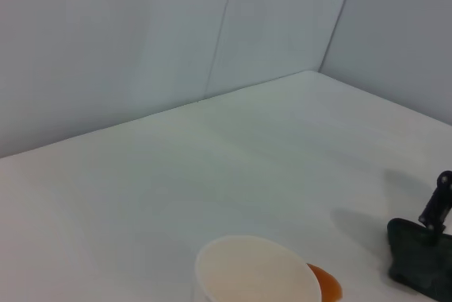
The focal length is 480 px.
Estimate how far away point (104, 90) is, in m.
0.549
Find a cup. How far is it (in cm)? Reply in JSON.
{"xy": [256, 295], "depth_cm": 31.0}
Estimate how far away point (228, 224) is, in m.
0.454
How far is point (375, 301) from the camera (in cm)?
40.7
